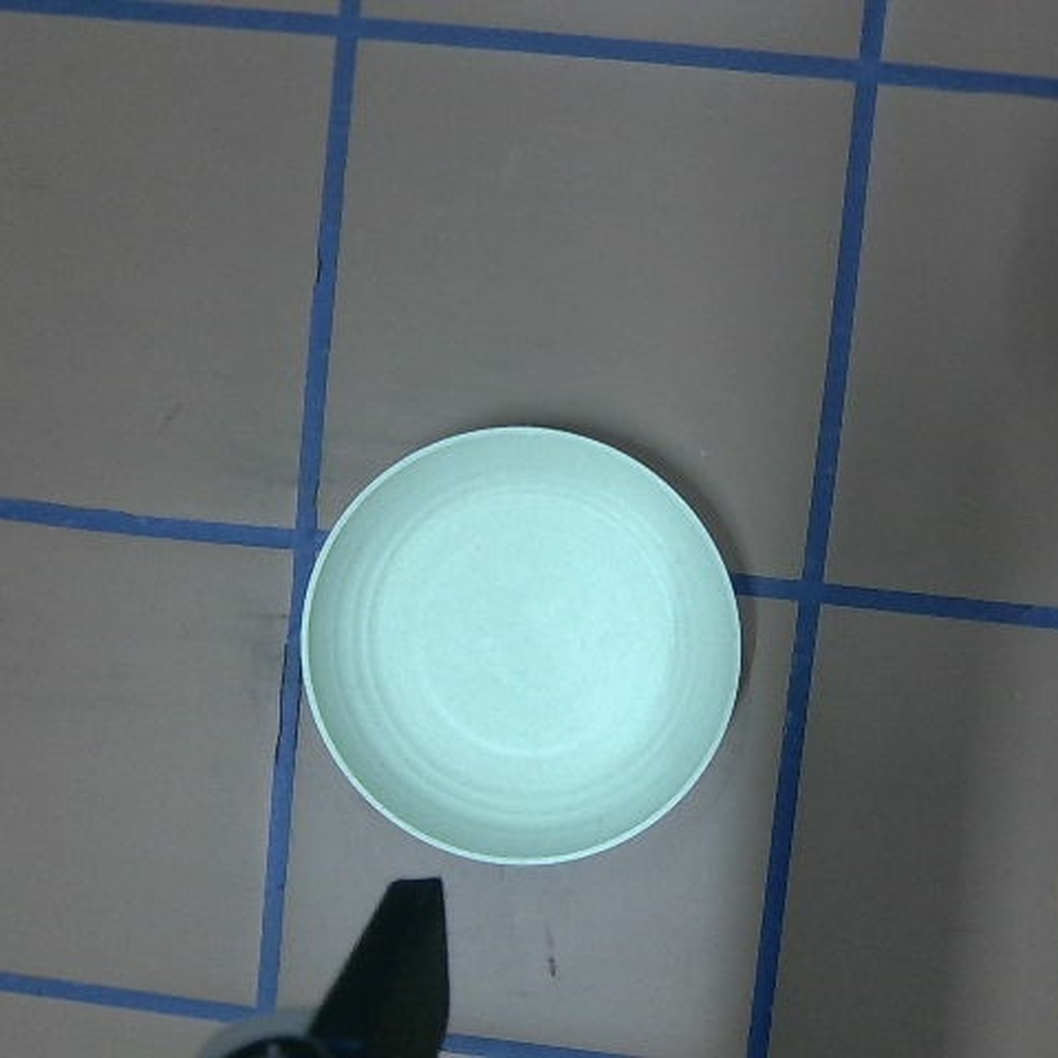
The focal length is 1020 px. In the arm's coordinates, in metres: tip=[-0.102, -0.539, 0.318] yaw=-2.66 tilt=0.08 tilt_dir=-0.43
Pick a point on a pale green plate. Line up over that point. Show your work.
Pale green plate: at (521, 616)
Where the gripper would land: (733, 631)
Offset right in the image: about -0.101 m
Offset up in the image: about 0.005 m
Image right, in the arm's axes = (cos(yaw), sin(yaw)) = (cos(-2.66), sin(-2.66)) = (-0.886, -0.463)
Image up, in the arm's axes = (-sin(yaw), cos(yaw)) = (0.463, -0.886)
Move = offset right * image right + offset up * image up = -0.101 * (-0.886, -0.463) + 0.005 * (0.463, -0.886) = (0.092, 0.042) m
Goal = tip + move = (-0.102, -0.539) + (0.092, 0.042) = (-0.010, -0.497) m
Length of the move = sqrt(0.092^2 + 0.042^2) = 0.101 m
Lined up before moving (within 0.02 m)? 0.101 >= 0.02, so no
